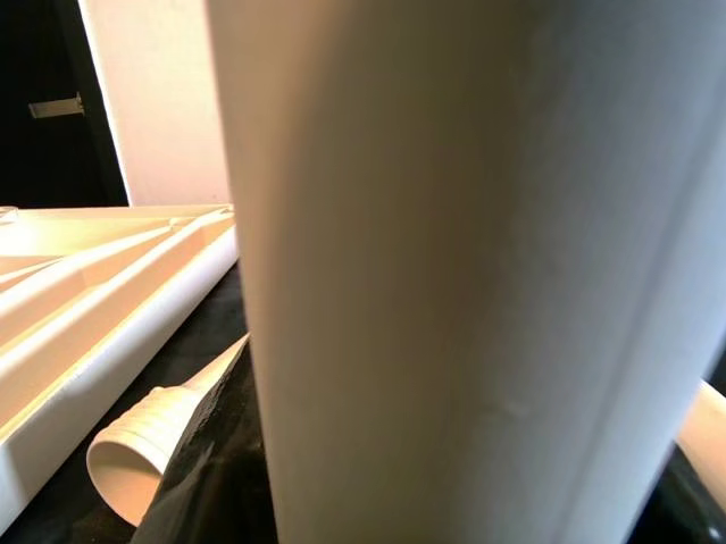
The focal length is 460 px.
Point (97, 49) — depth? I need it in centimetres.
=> About 75.7 centimetres
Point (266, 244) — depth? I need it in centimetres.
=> About 5.5 centimetres
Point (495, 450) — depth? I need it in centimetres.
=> About 5.6 centimetres
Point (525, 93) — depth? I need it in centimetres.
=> About 4.1 centimetres
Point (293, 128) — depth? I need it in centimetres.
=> About 4.7 centimetres
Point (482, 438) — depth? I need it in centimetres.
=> About 5.6 centimetres
